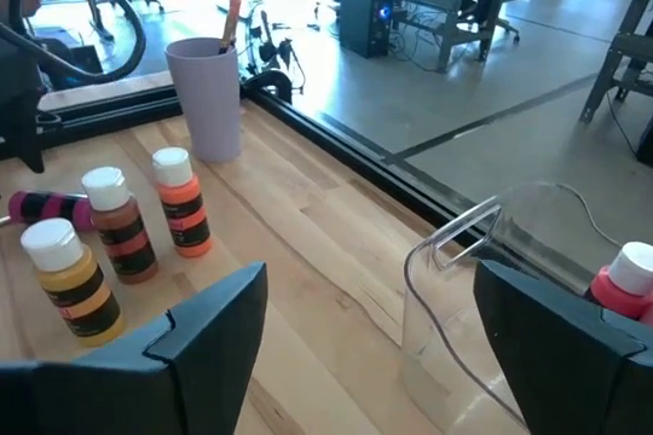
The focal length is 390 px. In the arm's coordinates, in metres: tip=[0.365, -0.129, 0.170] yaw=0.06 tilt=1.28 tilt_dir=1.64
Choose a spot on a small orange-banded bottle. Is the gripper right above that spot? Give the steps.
Small orange-banded bottle: at (178, 186)
Spot straight below the gripper: below the picture
Offset right in the picture: about -0.146 m
Offset up in the picture: about 0.189 m
Picture right, in the arm's axes = (cos(yaw), sin(yaw)) = (cos(0.06), sin(0.06)) = (0.998, 0.060)
Picture up, in the arm's axes = (-sin(yaw), cos(yaw)) = (-0.060, 0.998)
Move = offset right * picture right + offset up * picture up = -0.146 * (0.998, 0.060) + 0.189 * (-0.060, 0.998) = (-0.157, 0.180) m
Target = tip + move = (0.365, -0.129) + (-0.157, 0.180) = (0.208, 0.051) m
Length of the move = sqrt((-0.157)^2 + 0.180^2) = 0.239 m
Lined up (within 0.02 m)? 0.239 >= 0.02, so no
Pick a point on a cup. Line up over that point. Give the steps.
Cup: at (204, 70)
Spot straight below the gripper: below the picture
Offset right in the picture: about -0.161 m
Offset up in the picture: about 0.344 m
Picture right, in the arm's axes = (cos(yaw), sin(yaw)) = (cos(0.06), sin(0.06)) = (0.998, 0.060)
Picture up, in the arm's axes = (-sin(yaw), cos(yaw)) = (-0.060, 0.998)
Move = offset right * picture right + offset up * picture up = -0.161 * (0.998, 0.060) + 0.344 * (-0.060, 0.998) = (-0.181, 0.334) m
Target = tip + move = (0.365, -0.129) + (-0.181, 0.334) = (0.184, 0.205) m
Length of the move = sqrt((-0.181)^2 + 0.334^2) = 0.380 m
Lined up before the move (within 0.02 m)? 0.380 >= 0.02, so no
